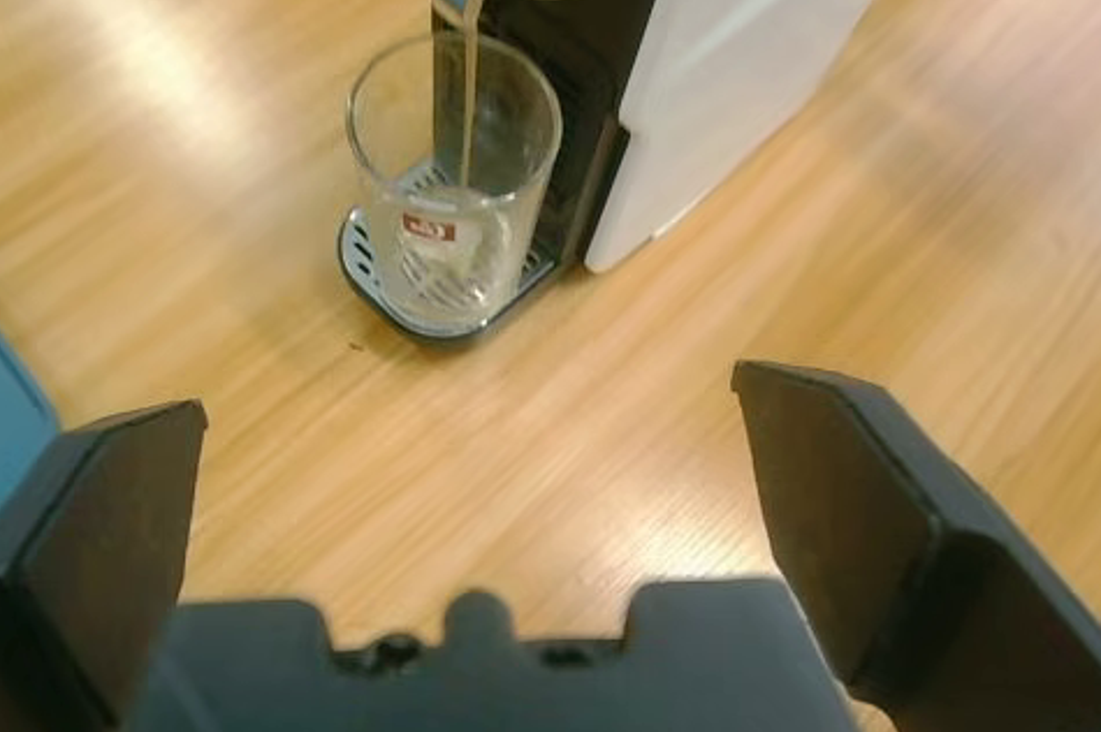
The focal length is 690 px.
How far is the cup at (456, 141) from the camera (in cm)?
25.2
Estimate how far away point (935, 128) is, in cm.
38.7
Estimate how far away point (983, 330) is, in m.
0.345
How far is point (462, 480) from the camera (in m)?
0.303
